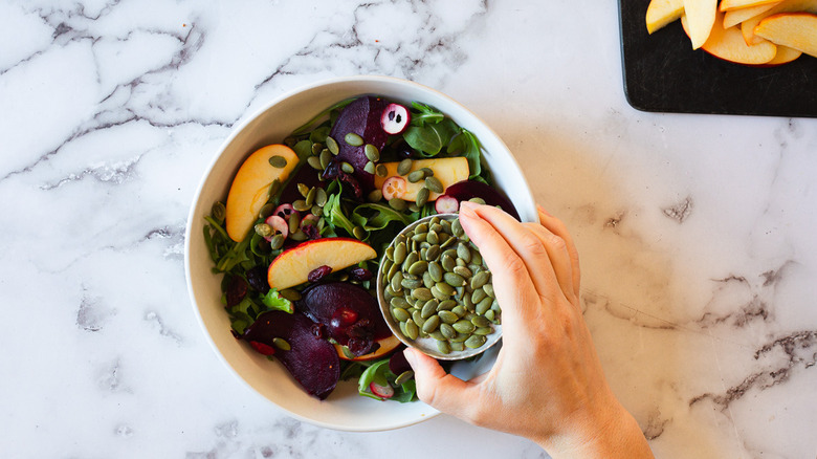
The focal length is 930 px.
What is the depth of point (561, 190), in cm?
64.2
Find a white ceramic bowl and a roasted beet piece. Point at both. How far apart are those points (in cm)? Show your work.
White ceramic bowl: pixel (210, 284), depth ~ 57.8 cm
Roasted beet piece: pixel (363, 128), depth ~ 58.0 cm
Gap in the image plane ~ 13.7 cm
Depth gap = 58.0 - 57.8 = 0.2 cm
Total distance = sqrt(gap in the image plane**2 + depth gap**2) = sqrt(13.7**2 + 0.2**2) = 13.7 cm
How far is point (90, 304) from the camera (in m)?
0.627
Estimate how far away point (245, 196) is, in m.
0.586
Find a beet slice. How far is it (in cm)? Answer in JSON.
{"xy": [302, 351], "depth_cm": 58.6}
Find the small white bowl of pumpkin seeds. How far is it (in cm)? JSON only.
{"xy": [438, 290], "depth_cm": 56.0}
